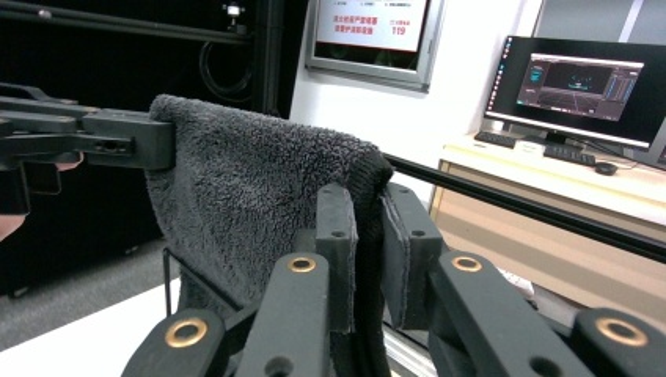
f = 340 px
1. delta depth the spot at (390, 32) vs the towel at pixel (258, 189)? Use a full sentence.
The additional distance from the camera to the spot at (390, 32), beyond the towel at pixel (258, 189), is 46.0 in.
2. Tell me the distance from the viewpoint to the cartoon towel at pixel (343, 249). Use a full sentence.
I don't see any cartoon towel in this image.
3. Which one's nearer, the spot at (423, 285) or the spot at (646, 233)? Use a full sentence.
When the spot at (423, 285) and the spot at (646, 233) are compared by distance to the camera, the closer is the spot at (423, 285).
